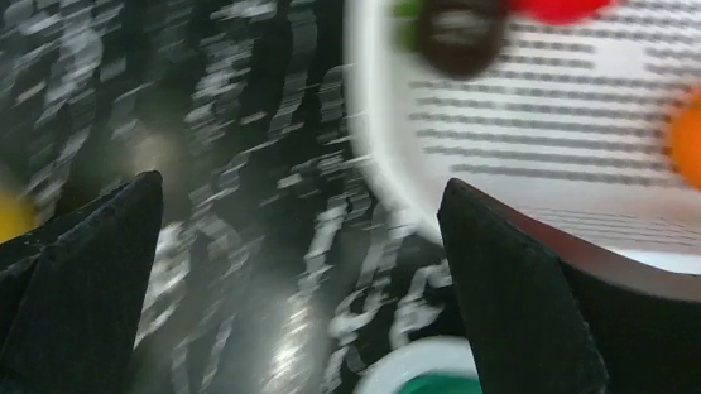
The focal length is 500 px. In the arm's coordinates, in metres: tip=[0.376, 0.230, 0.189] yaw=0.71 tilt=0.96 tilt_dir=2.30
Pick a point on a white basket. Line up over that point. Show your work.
White basket: at (556, 130)
Where the gripper would land: (310, 176)
Offset right in the picture ≈ 0.161 m
Offset up in the picture ≈ 0.029 m
Picture right, in the arm's axes = (cos(yaw), sin(yaw)) = (cos(0.71), sin(0.71)) = (0.758, 0.652)
Picture up, in the arm's axes = (-sin(yaw), cos(yaw)) = (-0.652, 0.758)
Move = offset right · picture right + offset up · picture up = 0.161 · (0.758, 0.652) + 0.029 · (-0.652, 0.758) = (0.103, 0.127) m
Goal = tip + move = (0.376, 0.230) + (0.103, 0.127) = (0.479, 0.357) m
Length of the move = √(0.103² + 0.127²) = 0.164 m
Already lined up (within 0.02 m)? 0.164 ≥ 0.02, so no
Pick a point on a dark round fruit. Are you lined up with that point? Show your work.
Dark round fruit: at (466, 8)
Where the gripper would land: (310, 176)
Offset right in the picture ≈ 0.087 m
Offset up in the picture ≈ 0.092 m
Picture right, in the arm's axes = (cos(yaw), sin(yaw)) = (cos(0.71), sin(0.71)) = (0.758, 0.652)
Picture up, in the arm's axes = (-sin(yaw), cos(yaw)) = (-0.652, 0.758)
Move = offset right · picture right + offset up · picture up = 0.087 · (0.758, 0.652) + 0.092 · (-0.652, 0.758) = (0.006, 0.126) m
Goal = tip + move = (0.376, 0.230) + (0.006, 0.126) = (0.382, 0.356) m
Length of the move = √(0.006² + 0.126²) = 0.126 m
Lined up (within 0.02 m)? 0.126 ≥ 0.02, so no
